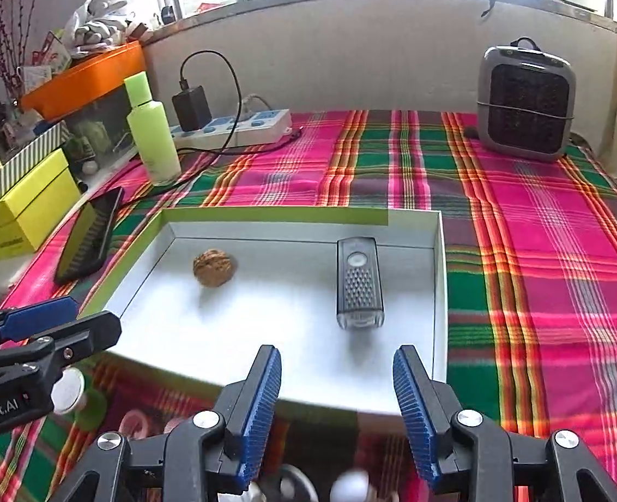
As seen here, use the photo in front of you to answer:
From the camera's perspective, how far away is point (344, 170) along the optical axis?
351 mm

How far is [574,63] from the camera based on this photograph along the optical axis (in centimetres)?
38.6

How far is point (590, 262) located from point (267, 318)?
0.850 feet

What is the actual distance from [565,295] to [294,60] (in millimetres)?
563

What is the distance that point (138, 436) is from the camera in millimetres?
151

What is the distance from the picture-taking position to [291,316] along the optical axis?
0.716 feet

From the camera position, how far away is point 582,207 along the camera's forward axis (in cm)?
25.4

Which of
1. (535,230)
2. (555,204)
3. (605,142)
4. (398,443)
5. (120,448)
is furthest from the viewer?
(605,142)

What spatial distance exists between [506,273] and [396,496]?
6.59 inches

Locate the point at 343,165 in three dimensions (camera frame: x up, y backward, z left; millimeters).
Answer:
(96, -367, -38)

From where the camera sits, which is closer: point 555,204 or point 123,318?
point 123,318

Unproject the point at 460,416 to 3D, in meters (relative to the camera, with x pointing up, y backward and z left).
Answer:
(-0.042, -0.071, -0.038)

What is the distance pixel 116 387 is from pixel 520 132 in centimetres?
45.8

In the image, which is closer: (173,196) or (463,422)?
(463,422)

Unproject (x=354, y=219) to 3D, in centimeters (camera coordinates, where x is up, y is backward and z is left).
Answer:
(2.3, -24.3, -3.3)

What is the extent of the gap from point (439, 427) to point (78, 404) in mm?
205

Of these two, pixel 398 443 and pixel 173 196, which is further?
pixel 173 196

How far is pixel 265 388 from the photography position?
3.67 inches

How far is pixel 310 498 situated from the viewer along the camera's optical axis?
10.9 cm

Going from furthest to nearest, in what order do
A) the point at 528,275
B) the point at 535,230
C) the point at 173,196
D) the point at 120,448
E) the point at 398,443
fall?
the point at 173,196 → the point at 535,230 → the point at 528,275 → the point at 398,443 → the point at 120,448

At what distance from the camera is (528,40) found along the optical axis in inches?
11.26

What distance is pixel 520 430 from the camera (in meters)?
0.131

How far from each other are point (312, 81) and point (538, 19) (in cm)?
43.3
